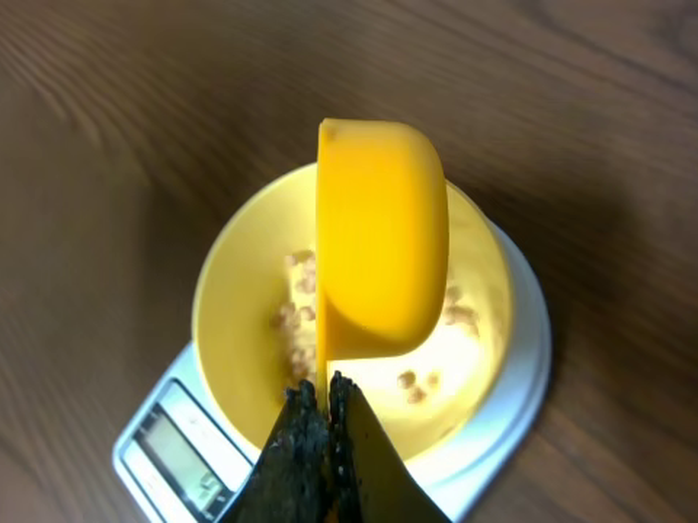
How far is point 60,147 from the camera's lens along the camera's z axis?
14.85 inches

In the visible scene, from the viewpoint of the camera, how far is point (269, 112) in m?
0.327

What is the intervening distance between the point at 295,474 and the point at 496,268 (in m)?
0.116

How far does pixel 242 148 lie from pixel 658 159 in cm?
24.1

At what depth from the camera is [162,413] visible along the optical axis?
24.5 cm

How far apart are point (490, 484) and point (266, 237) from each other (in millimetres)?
147

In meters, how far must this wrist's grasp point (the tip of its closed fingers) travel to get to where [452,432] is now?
0.069

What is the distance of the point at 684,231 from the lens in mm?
231

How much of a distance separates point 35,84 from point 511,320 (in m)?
0.477

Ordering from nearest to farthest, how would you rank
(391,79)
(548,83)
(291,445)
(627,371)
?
1. (291,445)
2. (627,371)
3. (548,83)
4. (391,79)

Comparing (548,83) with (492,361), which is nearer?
(492,361)

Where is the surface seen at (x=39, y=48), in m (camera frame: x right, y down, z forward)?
(-0.307, -0.212, 0.441)

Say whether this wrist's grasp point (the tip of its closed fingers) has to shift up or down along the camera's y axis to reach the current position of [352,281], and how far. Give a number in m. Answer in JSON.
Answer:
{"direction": "up", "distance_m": 0.030}

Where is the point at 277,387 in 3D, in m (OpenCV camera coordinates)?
(-0.031, 0.053, 0.197)

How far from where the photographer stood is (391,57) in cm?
31.5

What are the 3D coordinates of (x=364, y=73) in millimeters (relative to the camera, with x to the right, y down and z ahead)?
(10, -126, 317)

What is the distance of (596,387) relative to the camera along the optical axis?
8.54 inches

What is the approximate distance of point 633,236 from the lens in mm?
236

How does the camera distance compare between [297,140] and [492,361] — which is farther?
[297,140]

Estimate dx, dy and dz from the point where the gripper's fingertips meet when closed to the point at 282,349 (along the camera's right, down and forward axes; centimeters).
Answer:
(-2.2, 0.5, 11.4)

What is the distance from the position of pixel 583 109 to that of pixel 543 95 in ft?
0.076

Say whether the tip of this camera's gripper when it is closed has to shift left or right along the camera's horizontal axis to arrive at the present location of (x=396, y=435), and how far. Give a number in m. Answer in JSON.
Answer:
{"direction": "right", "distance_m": 0.026}

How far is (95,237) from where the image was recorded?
330mm

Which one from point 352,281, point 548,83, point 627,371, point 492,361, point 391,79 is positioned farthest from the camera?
point 391,79

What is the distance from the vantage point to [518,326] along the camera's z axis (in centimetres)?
19.6

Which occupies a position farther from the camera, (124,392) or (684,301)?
(124,392)

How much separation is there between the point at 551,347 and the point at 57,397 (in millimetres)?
293
